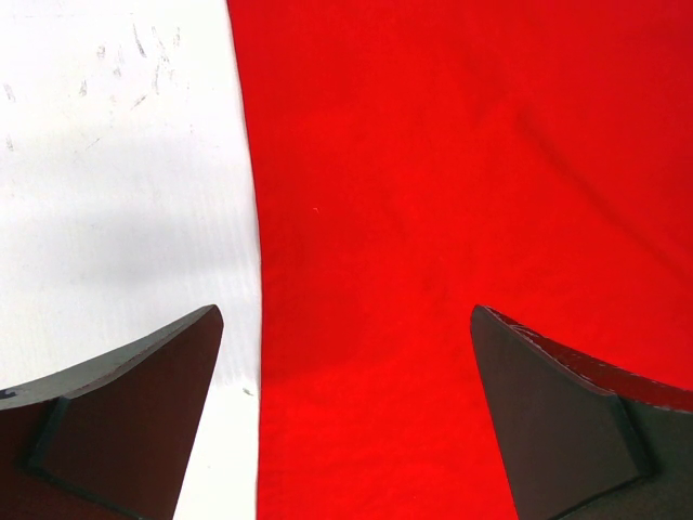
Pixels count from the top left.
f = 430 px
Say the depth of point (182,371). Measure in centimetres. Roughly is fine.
12 centimetres

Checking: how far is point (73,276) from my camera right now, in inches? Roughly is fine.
9 inches

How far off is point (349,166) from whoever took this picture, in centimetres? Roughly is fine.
26 centimetres

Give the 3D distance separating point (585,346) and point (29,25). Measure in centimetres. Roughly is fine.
38 centimetres

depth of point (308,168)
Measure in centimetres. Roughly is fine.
25 centimetres

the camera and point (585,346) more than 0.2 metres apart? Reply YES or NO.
YES

